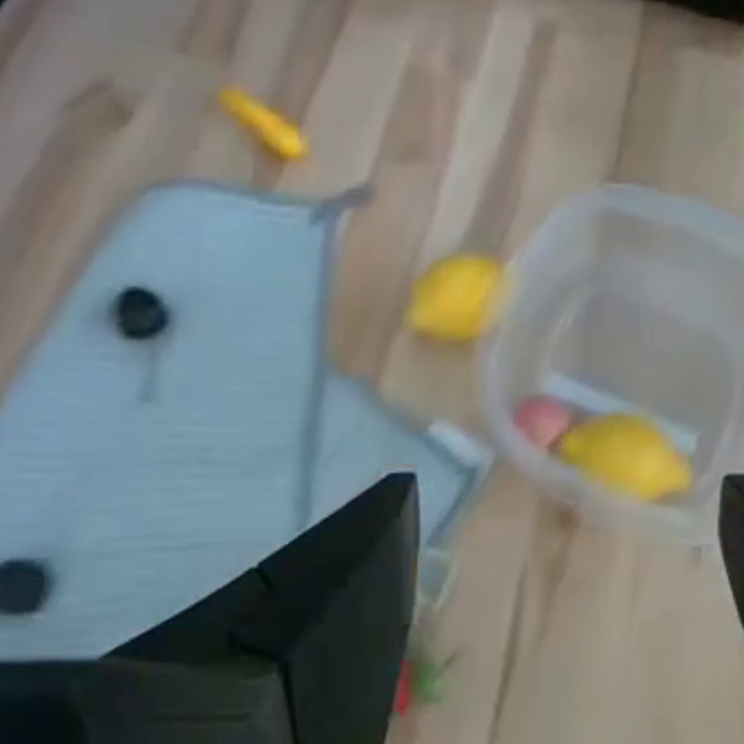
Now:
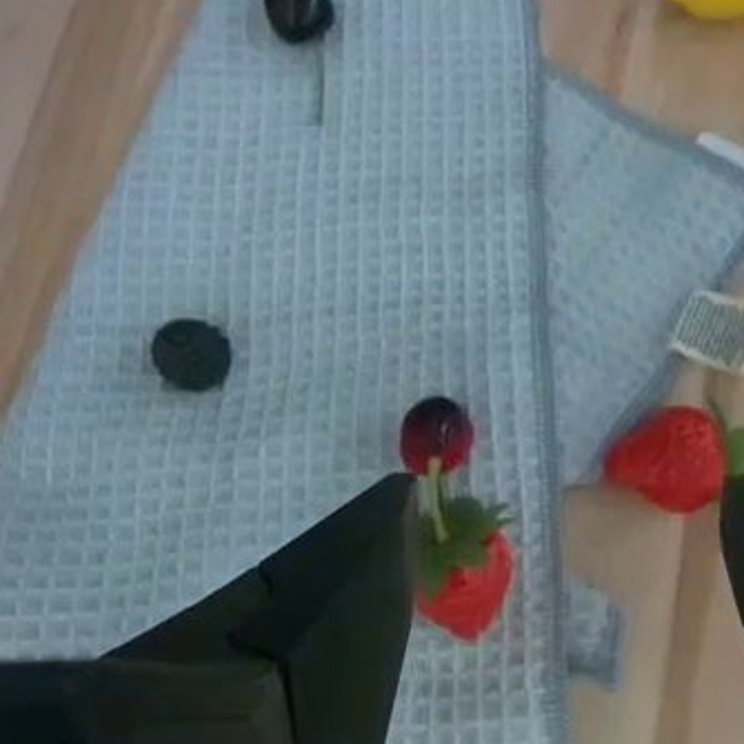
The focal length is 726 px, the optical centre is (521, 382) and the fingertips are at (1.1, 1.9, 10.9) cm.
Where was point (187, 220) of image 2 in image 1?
[32, 474]
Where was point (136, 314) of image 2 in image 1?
out of view
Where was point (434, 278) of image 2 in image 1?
[220, 527]
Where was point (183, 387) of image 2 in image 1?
[10, 612]
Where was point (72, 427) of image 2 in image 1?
out of view
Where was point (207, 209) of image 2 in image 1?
[50, 466]
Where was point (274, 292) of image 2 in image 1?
[94, 534]
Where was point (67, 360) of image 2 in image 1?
out of view
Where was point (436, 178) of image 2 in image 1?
[232, 449]
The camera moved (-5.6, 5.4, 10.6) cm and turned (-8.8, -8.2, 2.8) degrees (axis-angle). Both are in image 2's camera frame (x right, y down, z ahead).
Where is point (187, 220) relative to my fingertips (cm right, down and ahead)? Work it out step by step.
In image 1: (32, 474)
Lens distortion: small
Without the rotation = (32, 474) rotated by (8.8, 8.2, -2.8) degrees = (176, 378)
Shift in y = 378 - 220 = 158 px
Pixels from centre = 378 - 382 = -4 px
Depth = (focal length * move down - pixels from centre * move ahead) / shift = (726 * 5.4 - (-4) * 10.6) / 158 = (3920.4 - (-42.4)) / 158 = 3962.8 / 158 = 25.1 cm
Right of the camera = (x - centre x) * depth / focal length = (187 - 521) * 25.1 / 726 = -11.5 cm
Down from the camera = (y - centre y) * depth / focal length = (220 - 382) * 25.1 / 726 = -5.6 cm
Offset = (right, down, depth) - fingertips = (-11.5, -5.6, 25.1) - (1.1, 1.9, 10.9) = (-12.6, -7.5, 14.2) cm
Is that point where the fingertips would close? no
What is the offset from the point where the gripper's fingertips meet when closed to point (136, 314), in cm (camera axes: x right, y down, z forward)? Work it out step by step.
In image 1: out of view, so can't triangulate
Estimated depth ≈ 23.3 cm
Right of the camera = (x - centre x) * depth / focal length = (136 - 521) * 23.3 / 726 = -12.4 cm
Down from the camera = (y - centre y) * depth / focal length = (314 - 382) * 23.3 / 726 = -2.2 cm
Offset = (right, down, depth) - fingertips = (-12.4, -2.2, 23.3) - (1.1, 1.9, 10.9) = (-13.5, -4.1, 12.4) cm
Is that point where the fingertips would close? no
